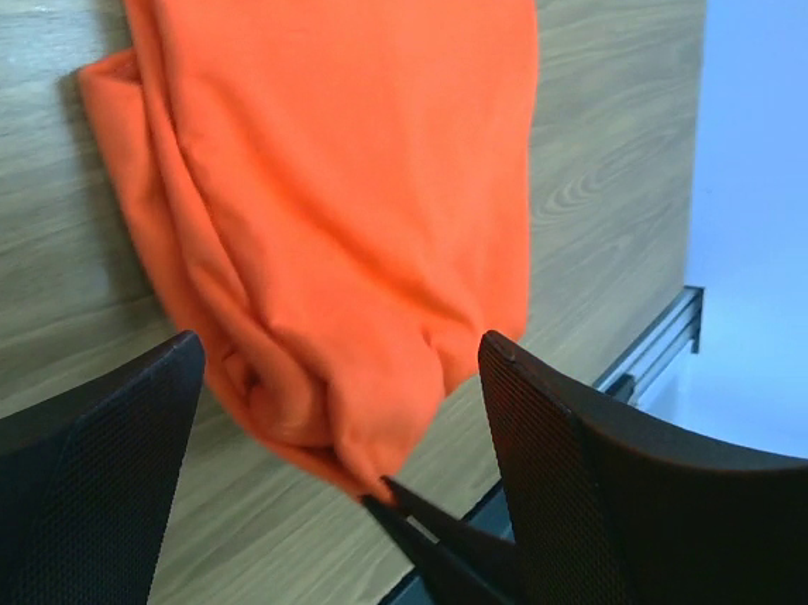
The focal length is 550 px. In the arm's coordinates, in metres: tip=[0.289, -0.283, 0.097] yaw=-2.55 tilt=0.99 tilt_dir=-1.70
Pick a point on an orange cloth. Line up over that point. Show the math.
Orange cloth: at (310, 119)
Where the gripper would land: (245, 312)
Gap right in the image ~ 0.041 m
Gap up in the image ~ 0.064 m
Image right, in the arm's axes = (cos(yaw), sin(yaw)) = (cos(-2.55), sin(-2.55)) = (-0.830, -0.558)
Image up, in the arm's axes = (-sin(yaw), cos(yaw)) = (0.558, -0.830)
Move = gap right * image right + gap up * image up = 0.041 * (-0.830, -0.558) + 0.064 * (0.558, -0.830) = (0.002, -0.076) m
New position = tip + move = (0.289, -0.283) + (0.002, -0.076) = (0.291, -0.359) m
Distance to move = sqrt(0.002**2 + (-0.076)**2) = 0.076 m
Already lined up (within 0.02 m)? 0.076 >= 0.02, so no
